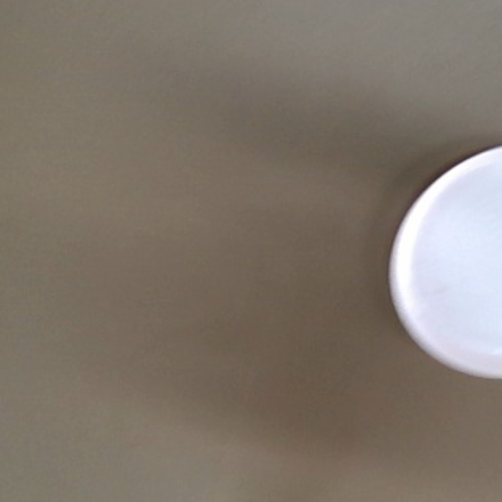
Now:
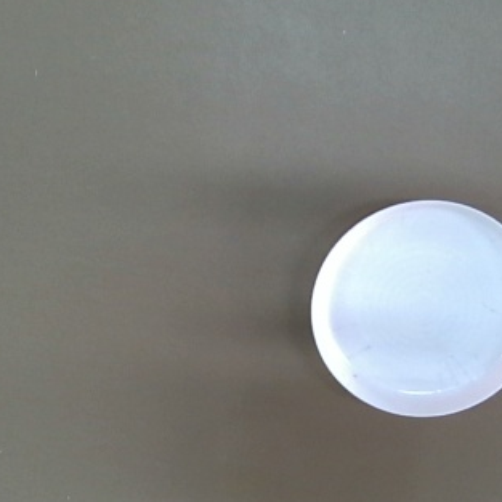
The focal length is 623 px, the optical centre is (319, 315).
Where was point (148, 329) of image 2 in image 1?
[207, 219]
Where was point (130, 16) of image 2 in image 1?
out of view
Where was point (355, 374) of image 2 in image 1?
[421, 315]
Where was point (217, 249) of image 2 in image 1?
[308, 147]
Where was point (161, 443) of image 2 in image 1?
[191, 343]
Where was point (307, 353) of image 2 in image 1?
[375, 282]
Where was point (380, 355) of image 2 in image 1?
[453, 300]
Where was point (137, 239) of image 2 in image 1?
[219, 115]
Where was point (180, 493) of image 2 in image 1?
[199, 398]
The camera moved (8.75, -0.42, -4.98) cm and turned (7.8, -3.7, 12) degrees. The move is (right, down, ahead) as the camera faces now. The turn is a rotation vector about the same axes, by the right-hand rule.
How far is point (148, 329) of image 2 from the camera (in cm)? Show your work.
Same point in image 1: (207, 219)
Lens distortion: small
With the camera's turn undone = (207, 219) rotated by (-7.8, 3.7, -12) degrees = (240, 325)
Parallax in x = 240 - 148 = 92 px
Pixels from centre = 240 - 319 = -79 px
Depth = (focal length * move right - pixels from centre * move ahead) / parallax = (623 * 8.75 - (-79) * (-4.98)) / 92 = (5451.25 - 393.42) / 92 = 5057.83 / 92 = 55.0 cm
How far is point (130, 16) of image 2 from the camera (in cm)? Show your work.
Same point in image 1: out of view, so can't triangulate
Estimated depth ≈ 46.5 cm
